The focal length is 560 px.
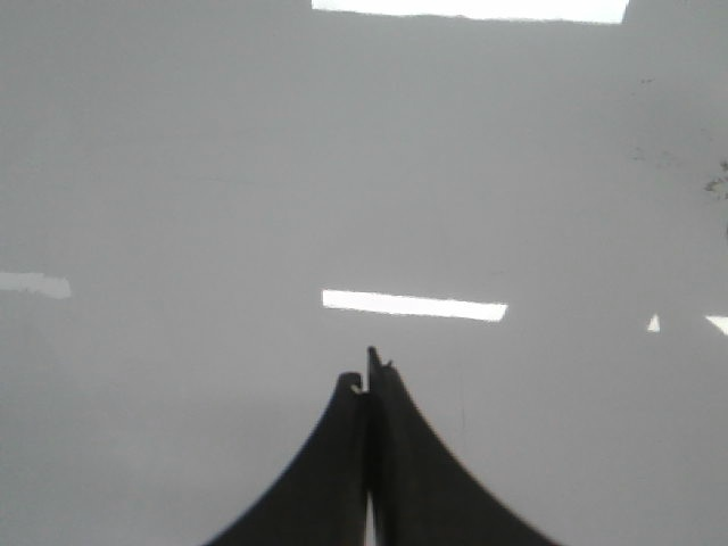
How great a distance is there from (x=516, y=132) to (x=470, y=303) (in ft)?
0.390

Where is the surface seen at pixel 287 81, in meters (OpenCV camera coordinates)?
(-0.054, -0.121, 0.375)

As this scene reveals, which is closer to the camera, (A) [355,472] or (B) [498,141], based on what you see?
(A) [355,472]

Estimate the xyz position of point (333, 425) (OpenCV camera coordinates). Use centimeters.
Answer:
(-0.6, 2.7, 9.0)

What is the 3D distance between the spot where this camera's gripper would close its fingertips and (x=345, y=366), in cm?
24.2

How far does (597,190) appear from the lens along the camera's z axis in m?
0.370

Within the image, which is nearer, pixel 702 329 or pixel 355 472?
pixel 355 472

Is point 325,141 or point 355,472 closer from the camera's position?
point 355,472

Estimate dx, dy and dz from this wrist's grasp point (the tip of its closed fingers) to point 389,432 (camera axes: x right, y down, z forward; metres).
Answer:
(0.003, -0.005, -0.029)

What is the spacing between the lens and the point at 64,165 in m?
0.371

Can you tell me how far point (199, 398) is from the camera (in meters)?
0.357

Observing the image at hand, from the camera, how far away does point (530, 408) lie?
0.352m

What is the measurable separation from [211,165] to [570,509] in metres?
0.314

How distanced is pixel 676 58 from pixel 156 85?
13.81 inches

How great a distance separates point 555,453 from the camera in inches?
13.73

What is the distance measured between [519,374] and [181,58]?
305 millimetres

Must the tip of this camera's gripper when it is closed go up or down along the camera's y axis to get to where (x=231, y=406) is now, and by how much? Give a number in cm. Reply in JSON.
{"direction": "down", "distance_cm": 6.1}

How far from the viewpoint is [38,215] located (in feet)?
1.206

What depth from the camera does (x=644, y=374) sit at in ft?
1.161

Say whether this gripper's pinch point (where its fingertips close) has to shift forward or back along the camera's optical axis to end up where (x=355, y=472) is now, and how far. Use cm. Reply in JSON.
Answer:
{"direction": "back", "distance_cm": 4.1}

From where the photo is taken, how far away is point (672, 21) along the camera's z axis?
0.383 meters

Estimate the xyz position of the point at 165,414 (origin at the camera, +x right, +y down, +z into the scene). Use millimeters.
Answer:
(-128, 97, 355)

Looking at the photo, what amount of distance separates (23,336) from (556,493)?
13.84 inches

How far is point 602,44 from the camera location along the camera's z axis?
38.2 cm
